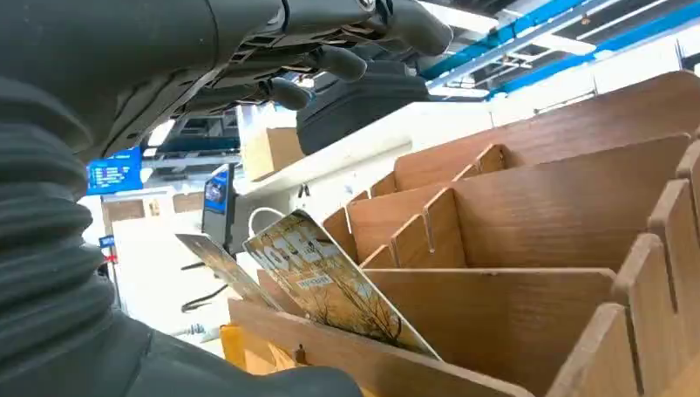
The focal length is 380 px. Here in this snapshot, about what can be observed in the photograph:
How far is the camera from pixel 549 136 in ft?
0.643

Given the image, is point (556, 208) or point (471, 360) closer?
point (471, 360)

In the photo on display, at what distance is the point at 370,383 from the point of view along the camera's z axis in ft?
0.346

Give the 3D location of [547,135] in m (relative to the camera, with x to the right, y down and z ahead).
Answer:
(0.105, -0.034, 0.197)

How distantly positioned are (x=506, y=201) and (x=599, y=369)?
0.115m

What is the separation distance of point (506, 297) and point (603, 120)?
4.79 inches

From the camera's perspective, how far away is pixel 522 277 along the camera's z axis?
98mm

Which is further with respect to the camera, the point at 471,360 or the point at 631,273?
the point at 471,360

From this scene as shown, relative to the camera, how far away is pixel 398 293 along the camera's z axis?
13.5 centimetres

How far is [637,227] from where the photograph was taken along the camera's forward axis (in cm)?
13.2

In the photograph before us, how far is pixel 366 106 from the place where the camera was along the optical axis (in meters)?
0.686

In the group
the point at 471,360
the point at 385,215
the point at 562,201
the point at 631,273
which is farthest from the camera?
the point at 385,215

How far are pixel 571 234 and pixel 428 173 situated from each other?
0.134m

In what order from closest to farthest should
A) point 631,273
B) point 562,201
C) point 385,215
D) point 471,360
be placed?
1. point 631,273
2. point 471,360
3. point 562,201
4. point 385,215

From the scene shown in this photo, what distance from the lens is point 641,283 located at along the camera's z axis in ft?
0.252

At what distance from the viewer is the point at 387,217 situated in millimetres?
242

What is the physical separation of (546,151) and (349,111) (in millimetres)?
537

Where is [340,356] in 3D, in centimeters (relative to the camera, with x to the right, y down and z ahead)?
(-0.3, 5.0, 11.8)

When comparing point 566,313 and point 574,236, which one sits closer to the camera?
point 566,313

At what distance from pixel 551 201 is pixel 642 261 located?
3.24 inches

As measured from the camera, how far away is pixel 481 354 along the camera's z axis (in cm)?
11.3

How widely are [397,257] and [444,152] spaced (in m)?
0.118

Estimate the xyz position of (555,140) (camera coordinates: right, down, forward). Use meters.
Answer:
(0.108, -0.030, 0.193)
